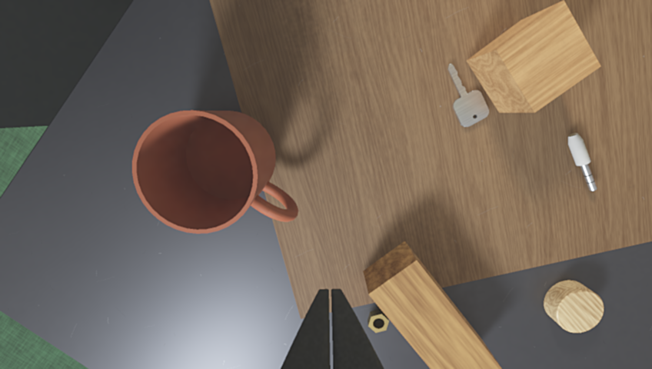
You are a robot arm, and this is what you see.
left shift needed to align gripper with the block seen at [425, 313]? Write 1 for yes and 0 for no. 0
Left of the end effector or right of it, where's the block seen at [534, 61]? Right
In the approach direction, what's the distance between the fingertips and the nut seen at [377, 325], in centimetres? About 20.3 cm
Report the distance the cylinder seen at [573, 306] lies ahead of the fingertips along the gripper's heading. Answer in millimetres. About 186 mm
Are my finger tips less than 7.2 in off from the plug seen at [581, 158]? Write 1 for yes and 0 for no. 0
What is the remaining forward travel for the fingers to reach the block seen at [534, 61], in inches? About 6.1 in
